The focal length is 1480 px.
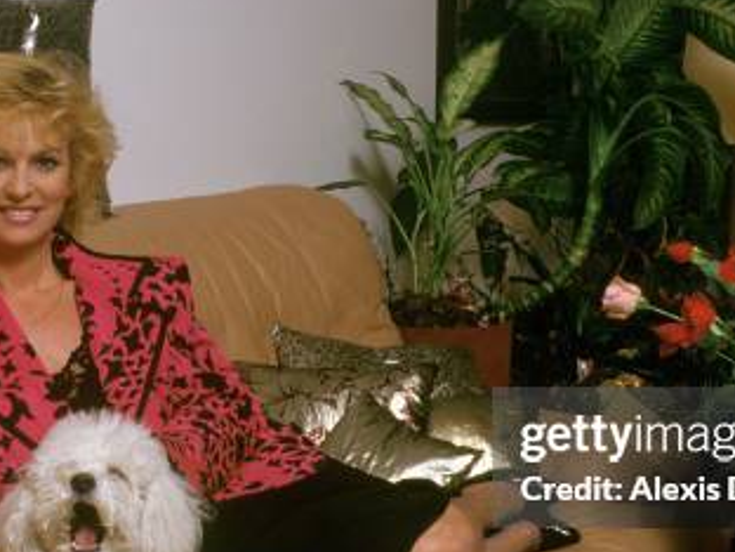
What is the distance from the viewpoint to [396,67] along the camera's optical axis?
375cm

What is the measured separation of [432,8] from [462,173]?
0.68 meters

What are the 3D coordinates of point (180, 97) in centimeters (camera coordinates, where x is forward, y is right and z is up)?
(299, -38, 36)

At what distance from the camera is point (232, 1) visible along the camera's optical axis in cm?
312

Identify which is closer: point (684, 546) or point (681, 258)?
point (681, 258)

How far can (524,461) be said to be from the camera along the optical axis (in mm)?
2754

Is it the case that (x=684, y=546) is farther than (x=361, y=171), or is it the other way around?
(x=361, y=171)

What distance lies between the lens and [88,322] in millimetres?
2064

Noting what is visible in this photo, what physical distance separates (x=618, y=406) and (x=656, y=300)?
0.63 m

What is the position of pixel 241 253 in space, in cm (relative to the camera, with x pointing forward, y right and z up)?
(278, -24, 4)

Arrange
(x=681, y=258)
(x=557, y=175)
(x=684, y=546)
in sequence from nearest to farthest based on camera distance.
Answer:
(x=681, y=258) < (x=684, y=546) < (x=557, y=175)

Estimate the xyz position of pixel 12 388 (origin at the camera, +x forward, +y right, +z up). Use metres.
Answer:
(1.95, -0.47, -0.15)

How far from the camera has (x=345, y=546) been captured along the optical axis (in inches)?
82.2

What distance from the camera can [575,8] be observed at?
3.48 m

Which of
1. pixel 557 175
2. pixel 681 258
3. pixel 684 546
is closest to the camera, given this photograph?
pixel 681 258

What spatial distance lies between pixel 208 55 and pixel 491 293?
101 cm

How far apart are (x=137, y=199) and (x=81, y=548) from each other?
134cm

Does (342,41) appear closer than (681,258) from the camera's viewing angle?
No

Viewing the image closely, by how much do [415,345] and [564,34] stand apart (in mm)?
1028

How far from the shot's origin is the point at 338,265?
305 centimetres

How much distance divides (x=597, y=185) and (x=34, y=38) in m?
1.43

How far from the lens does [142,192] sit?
2888 millimetres

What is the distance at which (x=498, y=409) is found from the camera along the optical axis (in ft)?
9.05
